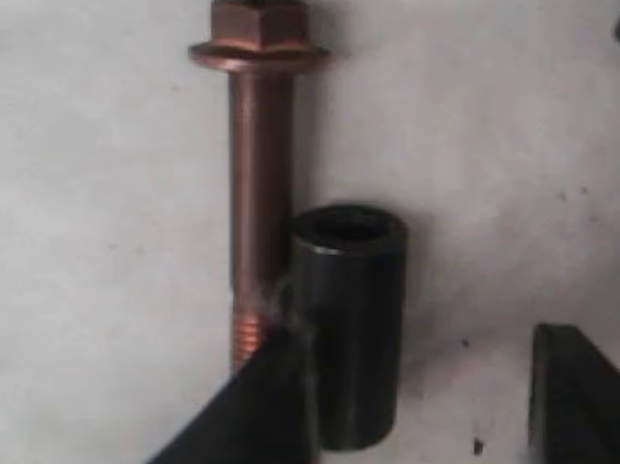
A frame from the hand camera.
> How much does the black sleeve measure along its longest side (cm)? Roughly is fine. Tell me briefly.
Looks like 4cm.
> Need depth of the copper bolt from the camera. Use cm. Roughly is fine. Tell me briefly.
Roughly 13cm from the viewpoint.
